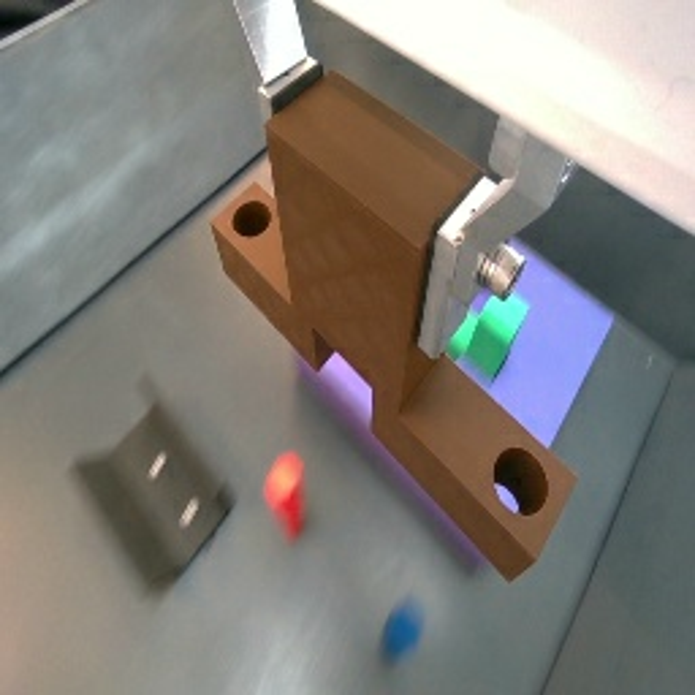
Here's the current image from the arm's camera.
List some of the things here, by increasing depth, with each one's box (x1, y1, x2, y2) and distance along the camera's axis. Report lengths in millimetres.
red peg: [263, 451, 304, 540]; 306 mm
green block: [448, 296, 529, 377]; 369 mm
dark metal bracket: [76, 405, 233, 584]; 399 mm
purple sheet: [459, 242, 614, 445]; 420 mm

